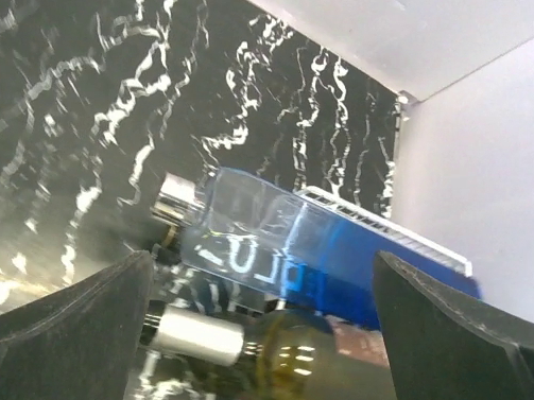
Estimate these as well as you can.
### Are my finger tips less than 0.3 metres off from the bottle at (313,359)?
yes

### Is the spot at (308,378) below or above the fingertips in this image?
below

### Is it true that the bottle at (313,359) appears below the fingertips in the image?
yes

